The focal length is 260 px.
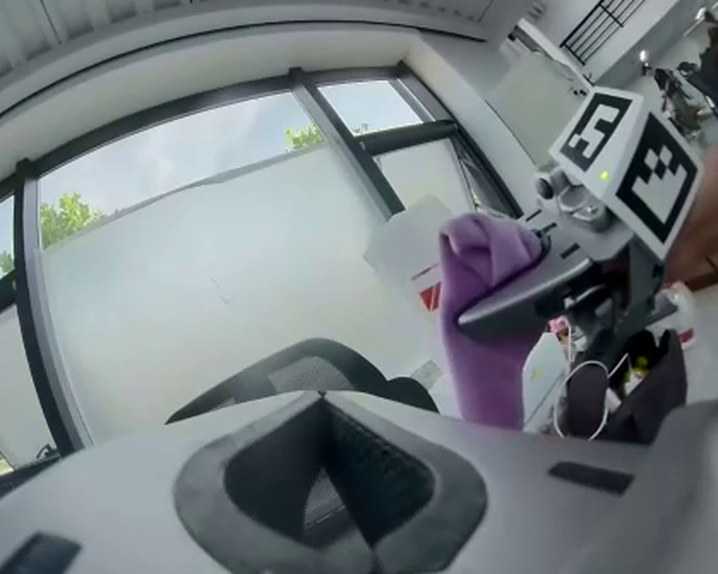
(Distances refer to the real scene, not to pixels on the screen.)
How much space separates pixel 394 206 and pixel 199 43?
4.319ft

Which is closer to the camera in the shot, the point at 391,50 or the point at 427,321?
the point at 427,321

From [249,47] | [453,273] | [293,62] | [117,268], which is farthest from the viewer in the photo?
[293,62]

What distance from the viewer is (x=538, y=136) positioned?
4.147 ft

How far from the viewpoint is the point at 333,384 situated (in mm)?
398

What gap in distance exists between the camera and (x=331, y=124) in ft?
4.038

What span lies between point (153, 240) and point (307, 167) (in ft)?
2.746

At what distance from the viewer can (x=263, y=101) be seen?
1.250 meters

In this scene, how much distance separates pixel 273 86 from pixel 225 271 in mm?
1215

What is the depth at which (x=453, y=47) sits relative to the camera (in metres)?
1.564

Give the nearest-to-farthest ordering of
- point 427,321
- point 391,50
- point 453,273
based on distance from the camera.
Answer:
point 453,273
point 427,321
point 391,50

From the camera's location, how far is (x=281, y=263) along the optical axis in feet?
3.543

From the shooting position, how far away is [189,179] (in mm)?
1006

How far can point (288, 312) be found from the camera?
41.37 inches

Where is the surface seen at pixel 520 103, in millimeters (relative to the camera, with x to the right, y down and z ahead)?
(1012, -1055, 1234)

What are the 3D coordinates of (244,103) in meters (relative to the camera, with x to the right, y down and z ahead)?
(-0.655, -1.091, 1.205)

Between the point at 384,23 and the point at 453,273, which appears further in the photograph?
the point at 384,23

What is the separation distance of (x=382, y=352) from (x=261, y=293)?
1.950ft

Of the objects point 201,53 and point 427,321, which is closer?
point 427,321

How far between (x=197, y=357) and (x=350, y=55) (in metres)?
2.036

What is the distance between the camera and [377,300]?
120.9 centimetres

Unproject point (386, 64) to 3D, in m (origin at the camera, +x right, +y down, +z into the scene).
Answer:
(0.280, -1.735, 1.622)

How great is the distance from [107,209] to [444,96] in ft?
7.334
